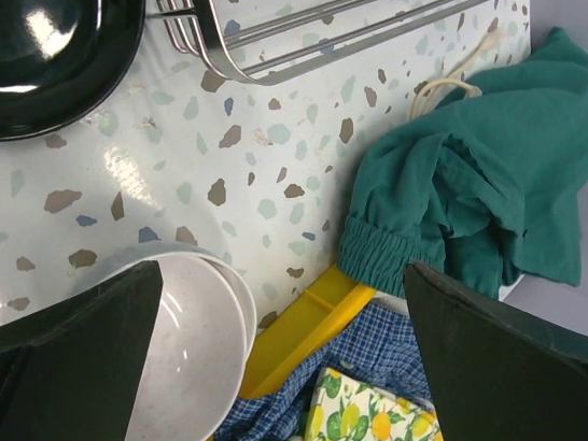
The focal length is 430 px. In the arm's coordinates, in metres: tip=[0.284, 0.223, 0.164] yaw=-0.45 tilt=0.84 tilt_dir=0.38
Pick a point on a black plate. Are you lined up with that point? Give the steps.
Black plate: at (37, 28)
Going straight down, the gripper lands at: (136, 187)
Error right in the image ≈ -0.044 m
Error up in the image ≈ 0.090 m
Image right, in the arm's axes = (cos(yaw), sin(yaw)) = (cos(-0.45), sin(-0.45)) = (0.900, -0.435)
Image up, in the arm's axes = (-sin(yaw), cos(yaw)) = (0.435, 0.900)
Move = error right × image right + error up × image up = -0.044 × (0.900, -0.435) + 0.090 × (0.435, 0.900) = (0.000, 0.100) m
New position = tip + move = (0.284, 0.223) + (0.000, 0.100) = (0.284, 0.323) m
Length of the move = √(0.000² + 0.100²) = 0.100 m
Lined up (within 0.02 m)? 0.100 ≥ 0.02, so no
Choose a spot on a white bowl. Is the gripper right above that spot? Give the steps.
White bowl: at (203, 338)
Going straight down, the gripper lands at: (136, 187)
Error right in the image ≈ 0.024 m
Error up in the image ≈ -0.102 m
Image right, in the arm's axes = (cos(yaw), sin(yaw)) = (cos(-0.45), sin(-0.45)) = (0.900, -0.435)
Image up, in the arm's axes = (-sin(yaw), cos(yaw)) = (0.435, 0.900)
Move = error right × image right + error up × image up = 0.024 × (0.900, -0.435) + (-0.102) × (0.435, 0.900) = (-0.023, -0.102) m
New position = tip + move = (0.284, 0.223) + (-0.023, -0.102) = (0.261, 0.121) m
Length of the move = √((-0.023)² + (-0.102)²) = 0.105 m
Lined up (within 0.02 m)? 0.105 ≥ 0.02, so no
